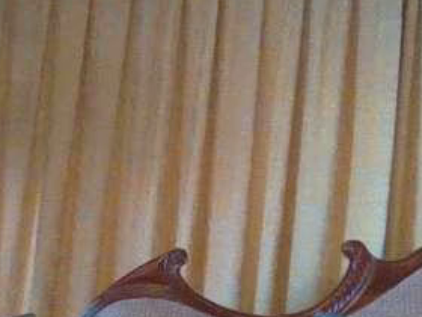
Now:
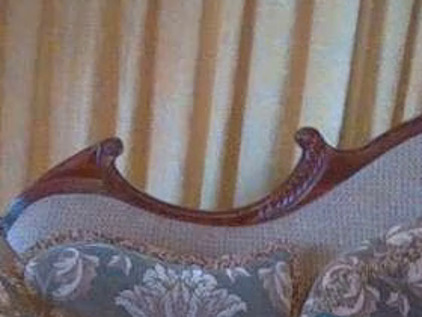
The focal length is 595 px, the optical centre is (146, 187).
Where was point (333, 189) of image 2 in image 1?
[380, 297]
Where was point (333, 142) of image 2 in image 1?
[378, 254]
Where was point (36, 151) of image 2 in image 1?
[104, 264]
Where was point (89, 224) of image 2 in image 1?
out of view
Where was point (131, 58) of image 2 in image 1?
[191, 180]
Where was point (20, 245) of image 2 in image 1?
out of view
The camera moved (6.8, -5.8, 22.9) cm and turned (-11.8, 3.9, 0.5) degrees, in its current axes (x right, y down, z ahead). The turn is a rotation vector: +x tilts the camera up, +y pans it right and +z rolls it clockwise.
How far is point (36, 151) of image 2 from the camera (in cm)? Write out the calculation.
Match in image 1: (104, 264)
Lens distortion: small
With the camera's turn undone = (104, 264) rotated by (11.8, -3.9, -0.5) degrees = (63, 142)
Disparity in x = 63 - 36 = 27 px
Pixels from centre = 63 - 146 = -83 px
Depth = (focal length * move right - pixels from centre * move ahead) / disparity = (595 * 6.8 - (-83) * 22.9) / 27 = (4046 - (-1900.7)) / 27 = 5946.7 / 27 = 220.2 cm
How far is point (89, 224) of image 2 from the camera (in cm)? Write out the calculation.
Match in image 1: out of view, so can't triangulate
Depth ~ 161.3 cm
